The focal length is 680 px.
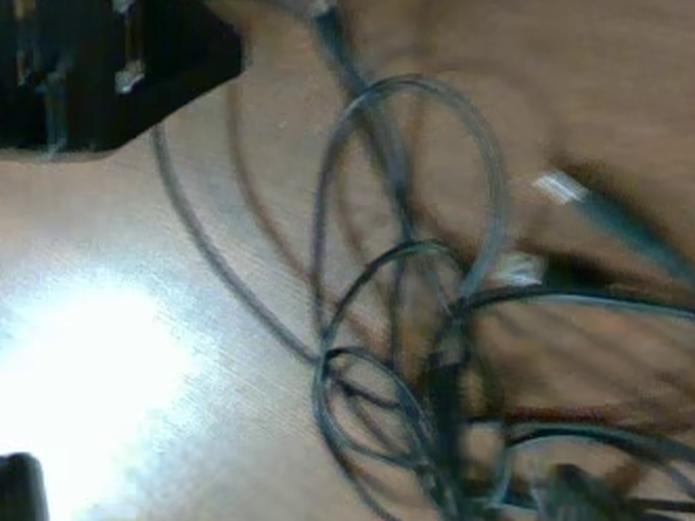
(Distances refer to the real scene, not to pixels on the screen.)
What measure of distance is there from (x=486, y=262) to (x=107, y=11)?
0.151 m

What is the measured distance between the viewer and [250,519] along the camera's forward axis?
30.6 cm

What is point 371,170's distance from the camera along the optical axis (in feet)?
0.871

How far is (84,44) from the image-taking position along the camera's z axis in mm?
169

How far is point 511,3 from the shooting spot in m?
0.236

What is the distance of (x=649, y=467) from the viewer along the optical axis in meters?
0.228

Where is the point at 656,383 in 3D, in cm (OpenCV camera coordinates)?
(9.8, 3.9, 22.6)

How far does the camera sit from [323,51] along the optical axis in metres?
0.271

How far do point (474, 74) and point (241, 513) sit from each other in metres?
0.214

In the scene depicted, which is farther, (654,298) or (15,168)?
(15,168)

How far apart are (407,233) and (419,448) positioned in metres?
0.083

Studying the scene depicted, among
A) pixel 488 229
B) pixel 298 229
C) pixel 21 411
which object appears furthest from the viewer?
pixel 21 411

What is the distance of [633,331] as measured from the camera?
22.8 centimetres

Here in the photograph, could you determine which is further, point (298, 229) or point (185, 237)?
point (185, 237)

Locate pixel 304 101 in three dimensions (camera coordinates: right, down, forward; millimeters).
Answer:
(-18, -65, 277)

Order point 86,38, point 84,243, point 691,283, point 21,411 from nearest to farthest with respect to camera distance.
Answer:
point 86,38 < point 691,283 < point 84,243 < point 21,411

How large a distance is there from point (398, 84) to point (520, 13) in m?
0.049

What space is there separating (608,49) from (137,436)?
0.887ft

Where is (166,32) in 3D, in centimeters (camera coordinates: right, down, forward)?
(-5.4, -6.8, 19.8)

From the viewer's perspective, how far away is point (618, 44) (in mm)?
222

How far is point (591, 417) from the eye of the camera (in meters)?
0.236

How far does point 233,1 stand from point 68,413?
0.231 meters

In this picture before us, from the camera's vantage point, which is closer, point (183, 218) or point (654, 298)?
point (654, 298)
